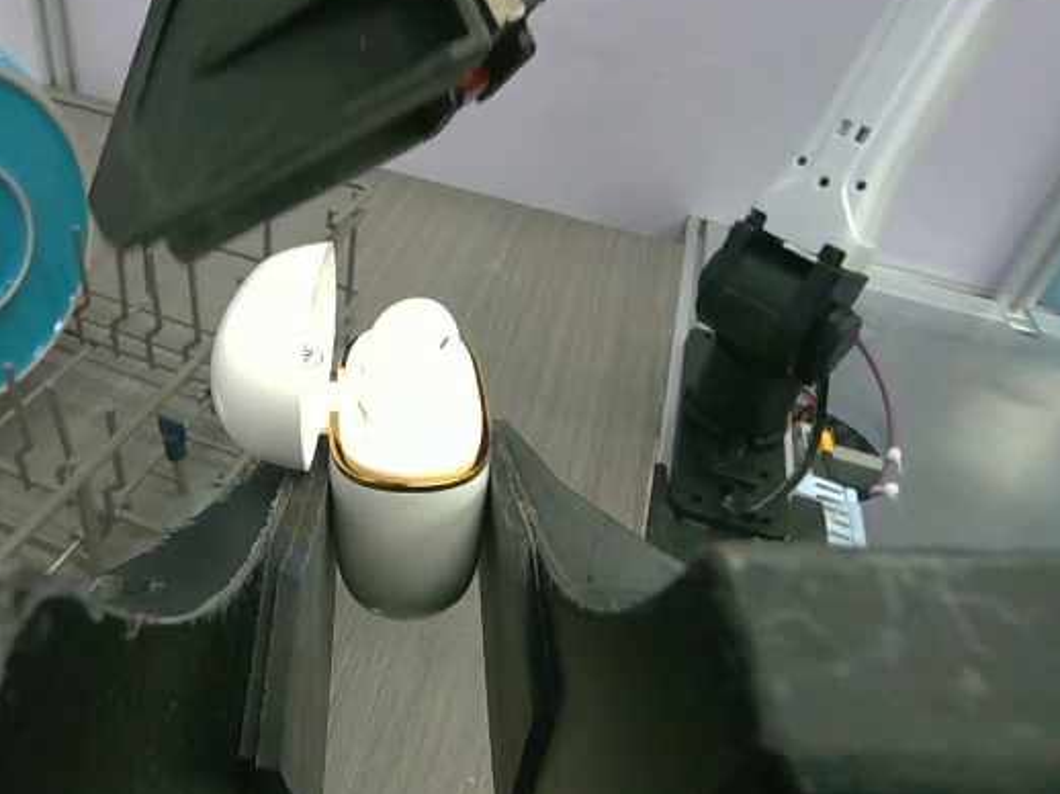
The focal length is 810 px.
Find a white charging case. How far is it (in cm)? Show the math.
Pixel: (408, 524)
Edges: (257, 269), (477, 556)
Span in pixels = √((477 − 257)² + (556 − 269)²) = 362 px
Real span ≈ 5.1 cm
Depth = focal length × real span ÷ span in pixels = 810 × 5.1 ÷ 362 = 11.4 cm
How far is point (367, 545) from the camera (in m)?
0.108
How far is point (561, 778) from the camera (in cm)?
6.5
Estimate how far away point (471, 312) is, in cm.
62.8
